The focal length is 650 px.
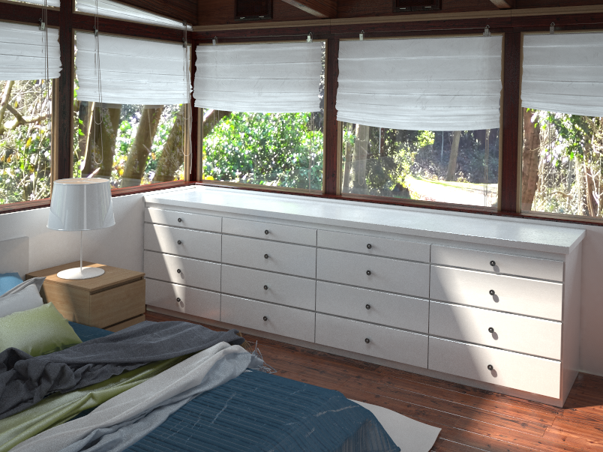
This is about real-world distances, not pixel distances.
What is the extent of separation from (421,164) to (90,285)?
7.55 ft

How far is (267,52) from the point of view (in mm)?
5058

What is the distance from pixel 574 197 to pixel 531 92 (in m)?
0.72

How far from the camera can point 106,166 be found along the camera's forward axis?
4.92 metres

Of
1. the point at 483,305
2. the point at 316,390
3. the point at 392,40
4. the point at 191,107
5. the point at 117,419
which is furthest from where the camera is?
the point at 191,107

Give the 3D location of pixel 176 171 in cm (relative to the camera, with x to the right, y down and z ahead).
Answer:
(-105, -46, 556)

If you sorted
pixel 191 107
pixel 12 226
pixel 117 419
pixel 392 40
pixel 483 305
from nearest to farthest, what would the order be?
pixel 117 419
pixel 483 305
pixel 12 226
pixel 392 40
pixel 191 107

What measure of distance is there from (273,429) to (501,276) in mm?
1598

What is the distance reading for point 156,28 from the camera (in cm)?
512

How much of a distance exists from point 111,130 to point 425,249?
251 centimetres

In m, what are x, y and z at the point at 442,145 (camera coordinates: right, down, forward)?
(0.98, -0.55, 4.50)

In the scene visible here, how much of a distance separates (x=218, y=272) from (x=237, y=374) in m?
1.55

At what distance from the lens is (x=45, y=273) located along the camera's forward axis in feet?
14.1

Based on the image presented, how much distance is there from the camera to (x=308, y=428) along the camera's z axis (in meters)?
2.89

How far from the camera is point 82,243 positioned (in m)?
4.67

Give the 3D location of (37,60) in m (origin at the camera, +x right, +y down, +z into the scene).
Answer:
(-1.73, -1.08, 4.23)

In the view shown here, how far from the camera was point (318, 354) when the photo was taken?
14.5 ft

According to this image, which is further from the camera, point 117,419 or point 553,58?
point 553,58

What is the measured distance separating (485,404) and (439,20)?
7.94 ft

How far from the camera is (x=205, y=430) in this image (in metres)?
2.82

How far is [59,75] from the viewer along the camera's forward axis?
4398 mm

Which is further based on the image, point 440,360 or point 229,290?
point 229,290

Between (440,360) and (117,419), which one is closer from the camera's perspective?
(117,419)
